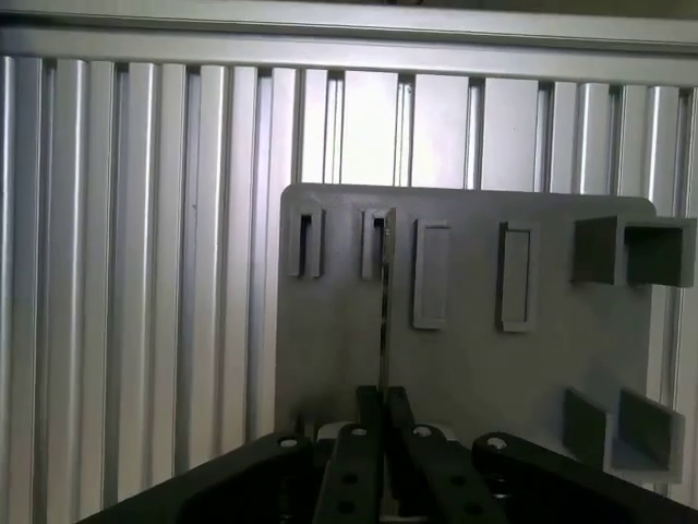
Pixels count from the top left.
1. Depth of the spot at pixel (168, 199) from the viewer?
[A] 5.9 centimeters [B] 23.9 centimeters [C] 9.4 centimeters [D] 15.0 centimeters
B
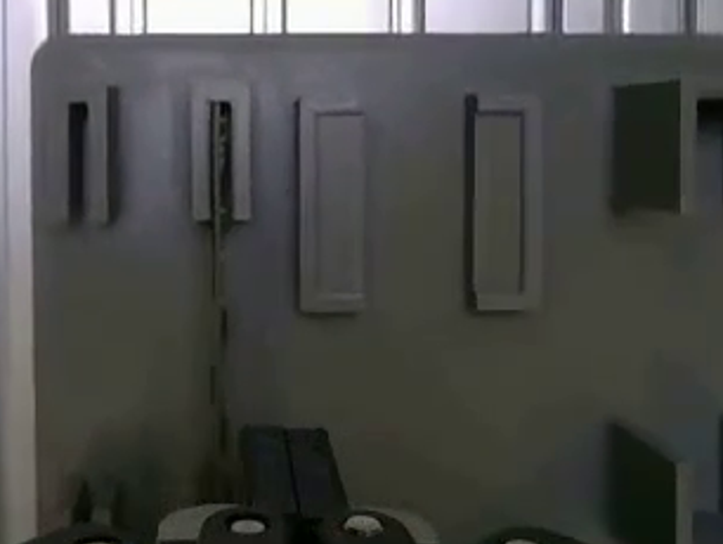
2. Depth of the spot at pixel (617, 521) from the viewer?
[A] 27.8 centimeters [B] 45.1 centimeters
A
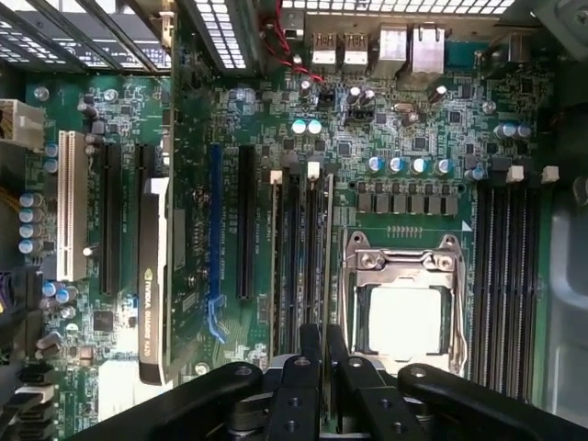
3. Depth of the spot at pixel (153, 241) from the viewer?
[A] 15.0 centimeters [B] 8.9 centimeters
A
